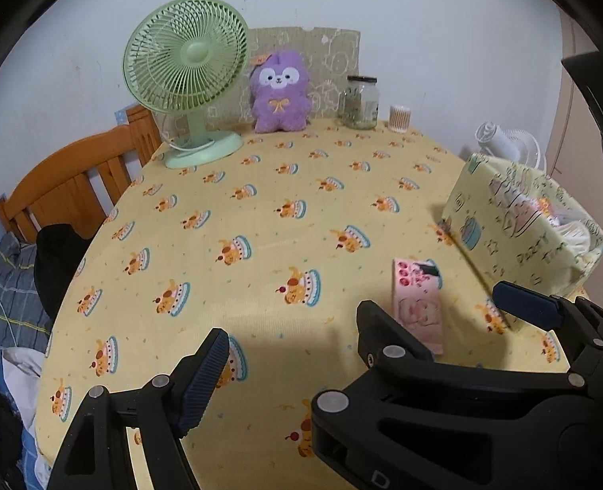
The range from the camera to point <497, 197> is 0.162 metres.
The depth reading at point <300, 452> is 0.105 metres.
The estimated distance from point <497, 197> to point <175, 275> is 0.306 metres.
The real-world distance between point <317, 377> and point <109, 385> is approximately 0.168 metres.
